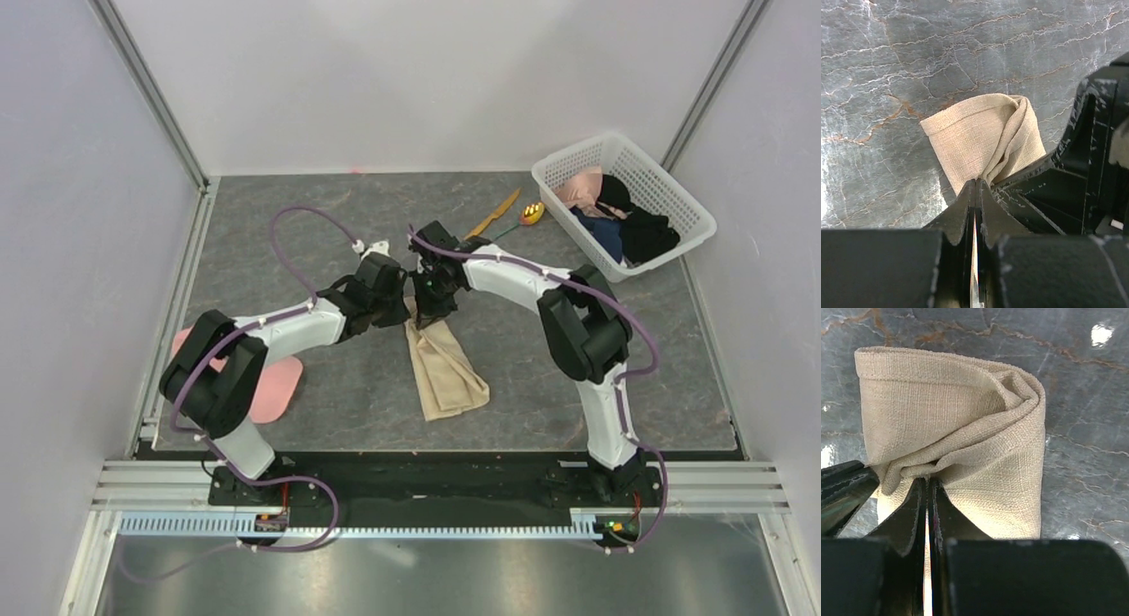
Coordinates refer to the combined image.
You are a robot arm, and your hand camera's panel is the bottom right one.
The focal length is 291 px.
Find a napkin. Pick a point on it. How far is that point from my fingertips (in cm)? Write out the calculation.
Where the fingertips would meet: at (928, 483), depth ≈ 14.9 cm
Napkin: at (956, 429), depth ≈ 12.2 cm
Ahead = object depth − fingertip depth = 12.2 − 14.9 = -2.7 cm
Right of the fingertips ≈ 1.2 cm
Down from the fingertips ≈ -2.7 cm
Distance = √(ahead² + right² + down²) = √((-2.7)² + 1.2² + (-2.7)²) = 4.0 cm
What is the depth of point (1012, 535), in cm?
14.6
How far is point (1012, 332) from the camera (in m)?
0.114
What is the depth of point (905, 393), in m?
0.116
